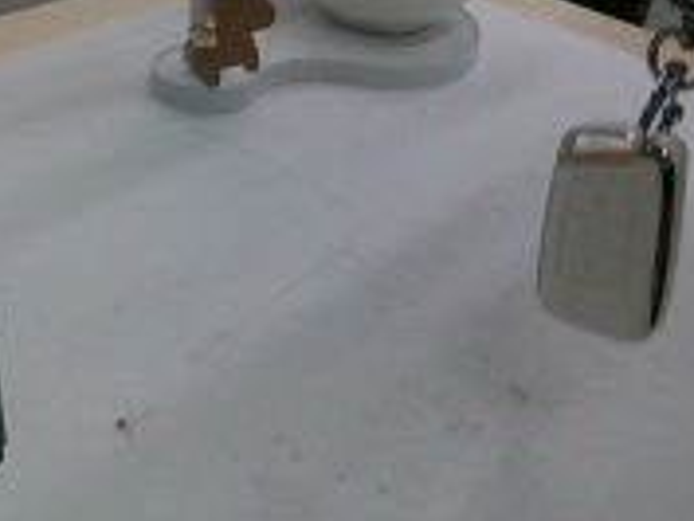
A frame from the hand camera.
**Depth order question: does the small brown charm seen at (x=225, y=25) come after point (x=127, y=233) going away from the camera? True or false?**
True.

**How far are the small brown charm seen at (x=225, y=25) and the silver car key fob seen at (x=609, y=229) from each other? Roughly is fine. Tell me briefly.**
My estimate is 25 cm.

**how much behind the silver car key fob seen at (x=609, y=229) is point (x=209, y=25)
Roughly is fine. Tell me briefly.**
Around 19 cm deeper.

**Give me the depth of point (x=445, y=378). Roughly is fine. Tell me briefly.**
That's 33 cm.

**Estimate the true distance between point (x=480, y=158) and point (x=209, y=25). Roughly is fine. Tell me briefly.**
My estimate is 16 cm.

